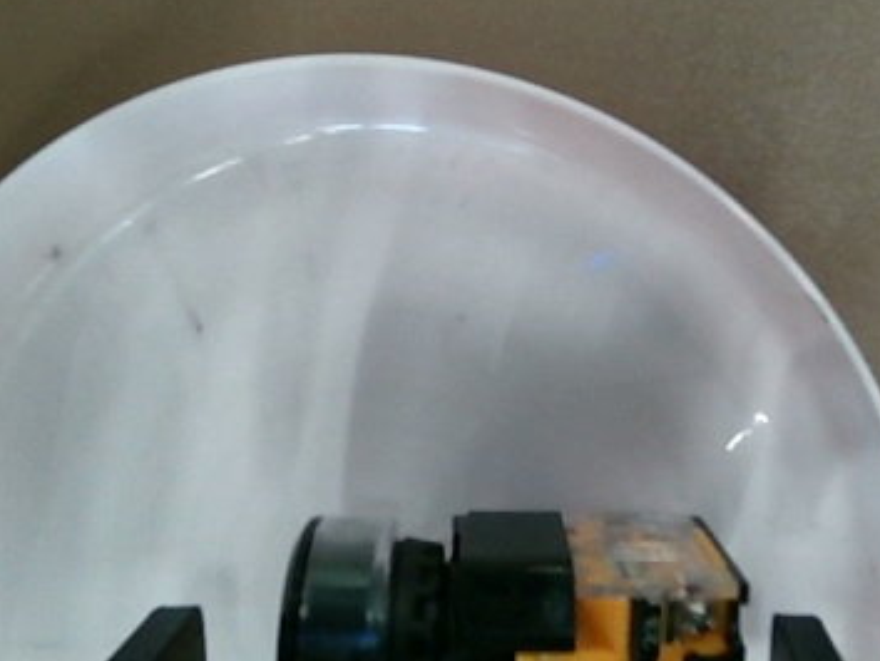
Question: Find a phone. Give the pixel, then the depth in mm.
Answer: I'd need a view that shows the phone, and this one doesn't.

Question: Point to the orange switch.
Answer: <518, 642>

